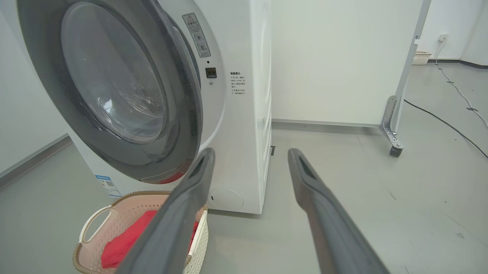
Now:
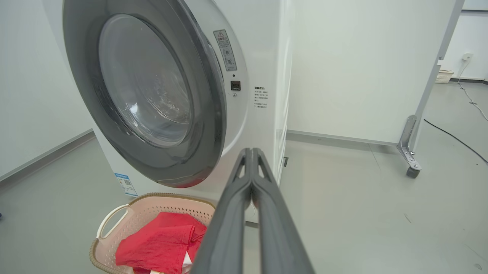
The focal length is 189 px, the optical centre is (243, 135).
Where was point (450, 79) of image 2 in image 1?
[428, 60]
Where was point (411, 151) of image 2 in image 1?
[393, 131]
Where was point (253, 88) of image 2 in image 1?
[229, 74]
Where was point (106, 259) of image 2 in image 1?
[92, 263]
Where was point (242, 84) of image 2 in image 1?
[218, 71]
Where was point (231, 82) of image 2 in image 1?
[207, 69]
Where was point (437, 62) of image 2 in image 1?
[414, 41]
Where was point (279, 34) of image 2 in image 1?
[250, 14]
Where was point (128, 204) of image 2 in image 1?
[110, 206]
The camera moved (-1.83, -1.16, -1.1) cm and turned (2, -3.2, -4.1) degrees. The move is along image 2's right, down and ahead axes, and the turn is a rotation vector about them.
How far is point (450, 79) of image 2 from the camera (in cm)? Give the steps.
Same point in image 1: (428, 60)
Lens distortion: too large to triangulate
Estimated depth ≈ 218.1 cm
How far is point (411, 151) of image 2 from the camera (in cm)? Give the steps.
Same point in image 1: (393, 131)
Lens distortion: too large to triangulate
Estimated depth ≈ 86.2 cm
